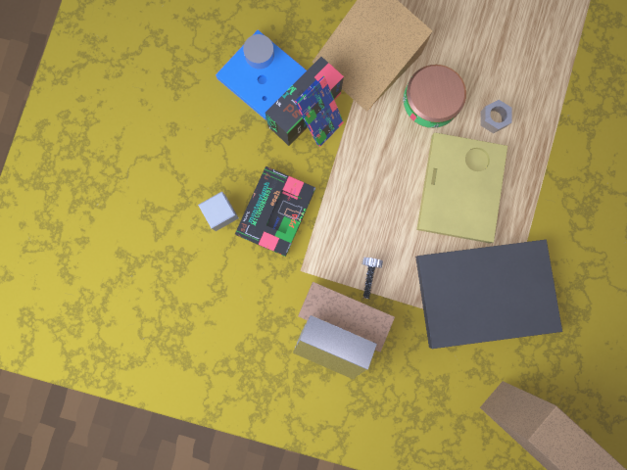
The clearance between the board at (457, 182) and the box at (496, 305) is 0.2 in.
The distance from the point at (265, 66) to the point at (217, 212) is 8.9 in.
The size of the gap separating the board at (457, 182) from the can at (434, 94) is 0.4 in.
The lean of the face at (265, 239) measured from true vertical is 89°.
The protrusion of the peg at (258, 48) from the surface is 0.8 in.
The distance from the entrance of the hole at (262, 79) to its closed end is 0.3 in.
